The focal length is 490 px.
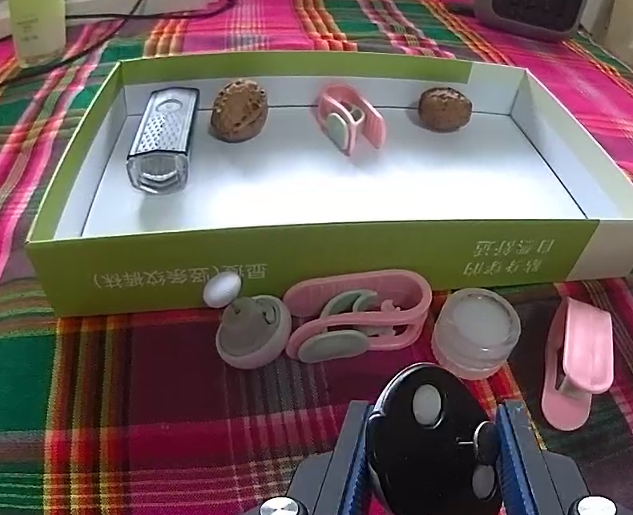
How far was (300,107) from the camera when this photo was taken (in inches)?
10.73

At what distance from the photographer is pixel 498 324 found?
0.494 ft

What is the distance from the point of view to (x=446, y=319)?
5.99 inches

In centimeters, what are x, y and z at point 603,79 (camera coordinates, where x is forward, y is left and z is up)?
(38.6, -26.0, 17.6)

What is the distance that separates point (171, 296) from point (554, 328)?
13.7cm

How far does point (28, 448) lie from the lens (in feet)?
0.429

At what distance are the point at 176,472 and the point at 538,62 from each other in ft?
1.373

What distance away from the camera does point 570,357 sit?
133 mm

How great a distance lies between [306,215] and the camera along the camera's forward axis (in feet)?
0.684

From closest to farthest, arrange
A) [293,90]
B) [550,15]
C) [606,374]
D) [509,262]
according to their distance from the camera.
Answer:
[606,374] < [509,262] < [293,90] < [550,15]

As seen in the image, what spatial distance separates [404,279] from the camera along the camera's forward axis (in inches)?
6.43

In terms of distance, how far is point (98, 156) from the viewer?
0.710ft

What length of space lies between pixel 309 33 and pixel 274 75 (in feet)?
0.476

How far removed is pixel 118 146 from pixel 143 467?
169mm

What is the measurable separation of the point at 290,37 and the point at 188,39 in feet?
0.262

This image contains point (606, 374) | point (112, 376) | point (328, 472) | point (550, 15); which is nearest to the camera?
point (328, 472)

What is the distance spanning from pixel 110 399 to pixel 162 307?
0.121ft

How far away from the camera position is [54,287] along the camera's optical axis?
6.02 inches

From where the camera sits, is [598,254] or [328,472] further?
[598,254]

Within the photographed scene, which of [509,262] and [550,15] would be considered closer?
[509,262]

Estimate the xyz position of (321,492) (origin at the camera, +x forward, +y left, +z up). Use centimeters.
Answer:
(8.5, 0.1, -4.3)

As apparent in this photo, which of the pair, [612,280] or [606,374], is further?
[612,280]

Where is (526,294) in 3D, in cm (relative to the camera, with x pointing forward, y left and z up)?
(18.1, -8.2, -1.4)
